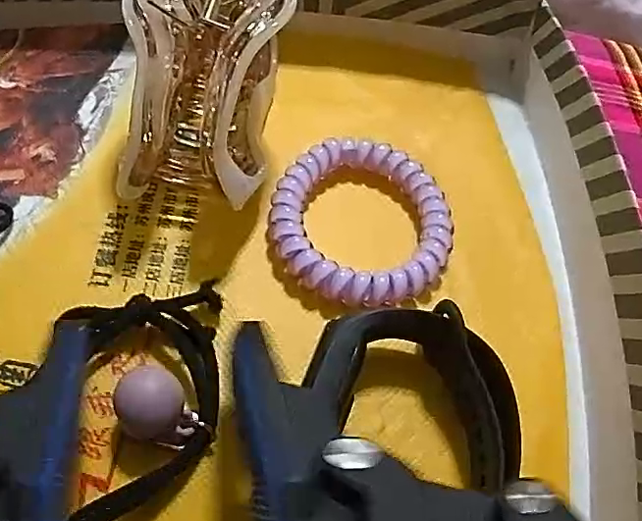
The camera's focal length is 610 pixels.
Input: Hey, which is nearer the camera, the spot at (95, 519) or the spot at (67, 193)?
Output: the spot at (95, 519)
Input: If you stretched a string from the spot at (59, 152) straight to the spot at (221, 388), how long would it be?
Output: 9.0cm
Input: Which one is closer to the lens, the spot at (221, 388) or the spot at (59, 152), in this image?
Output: the spot at (221, 388)
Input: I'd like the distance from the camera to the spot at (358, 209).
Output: 17.3cm
